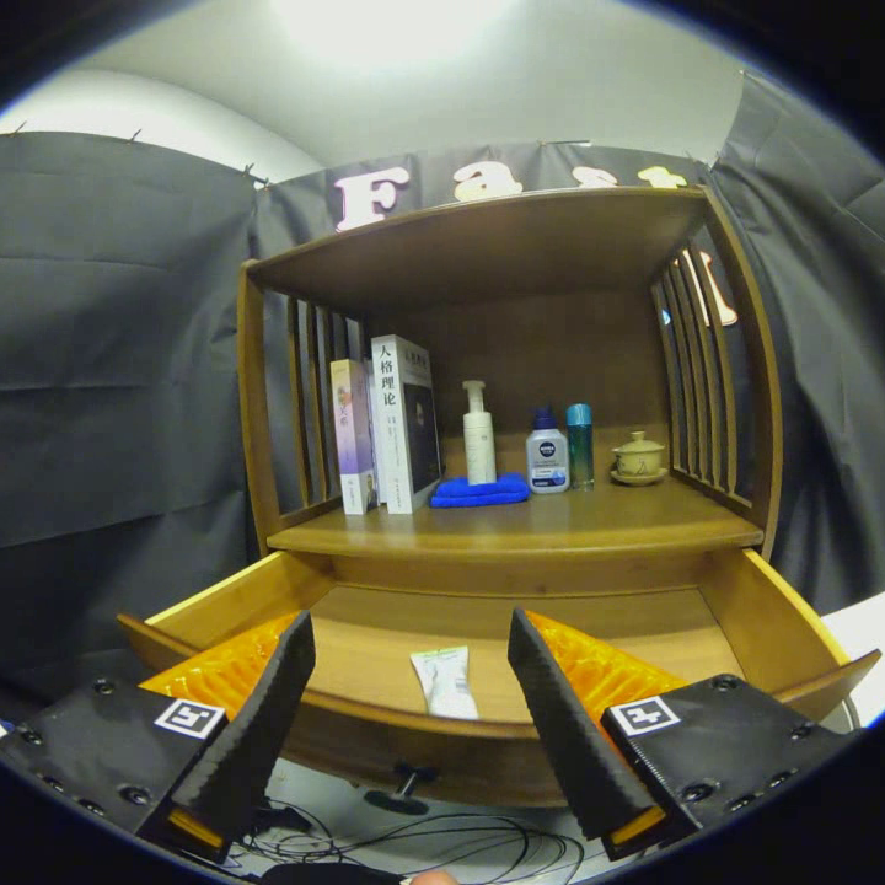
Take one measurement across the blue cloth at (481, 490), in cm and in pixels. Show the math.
Real size ≈ 12.5 cm
Edges: (435, 494), (528, 487)
Size in pixels = √((528 - 435)² + (494 - 487)²) = 93 px
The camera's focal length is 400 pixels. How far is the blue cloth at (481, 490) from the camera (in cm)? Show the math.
Distance from the camera = focal length · real size / size in pixels = 400 · 12.5 / 93 = 53.8 cm
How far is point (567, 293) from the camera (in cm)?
60.1
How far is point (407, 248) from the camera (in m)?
0.42
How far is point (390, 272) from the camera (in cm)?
49.1
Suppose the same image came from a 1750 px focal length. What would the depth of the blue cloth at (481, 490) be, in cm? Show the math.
Distance from the camera = focal length · real size / size in pixels = 1750 · 12.5 / 93 = 235.2 cm
